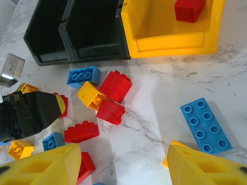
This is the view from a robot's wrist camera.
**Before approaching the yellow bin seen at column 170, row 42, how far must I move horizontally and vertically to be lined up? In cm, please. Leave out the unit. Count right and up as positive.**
(+6.2, +5.0)

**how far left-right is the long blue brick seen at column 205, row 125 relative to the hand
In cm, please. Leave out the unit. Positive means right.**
+9.4

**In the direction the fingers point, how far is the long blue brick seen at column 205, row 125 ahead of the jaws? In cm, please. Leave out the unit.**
7.6

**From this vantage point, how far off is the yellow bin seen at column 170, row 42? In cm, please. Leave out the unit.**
20.8

